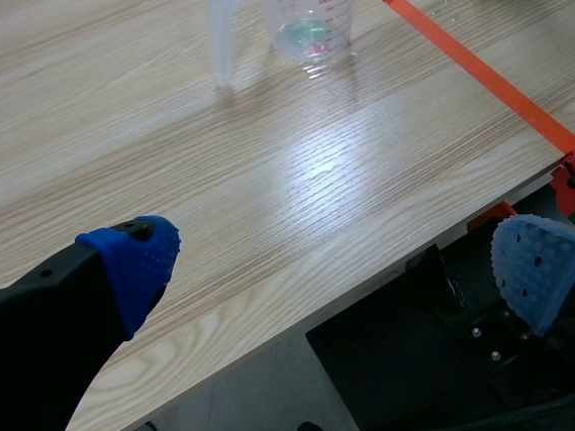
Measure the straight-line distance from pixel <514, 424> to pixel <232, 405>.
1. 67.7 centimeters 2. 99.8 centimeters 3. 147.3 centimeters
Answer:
1.
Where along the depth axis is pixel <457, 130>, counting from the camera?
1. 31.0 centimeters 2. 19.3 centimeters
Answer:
1.
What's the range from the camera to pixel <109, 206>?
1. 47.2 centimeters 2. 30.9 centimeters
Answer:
2.
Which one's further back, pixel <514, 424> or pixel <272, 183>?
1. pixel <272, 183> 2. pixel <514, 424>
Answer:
2.
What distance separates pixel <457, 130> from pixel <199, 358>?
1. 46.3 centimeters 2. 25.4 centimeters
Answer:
2.
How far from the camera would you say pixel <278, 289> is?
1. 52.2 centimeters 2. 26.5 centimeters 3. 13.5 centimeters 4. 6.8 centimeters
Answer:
2.
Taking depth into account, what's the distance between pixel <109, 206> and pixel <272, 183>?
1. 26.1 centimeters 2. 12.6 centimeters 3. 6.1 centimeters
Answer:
2.
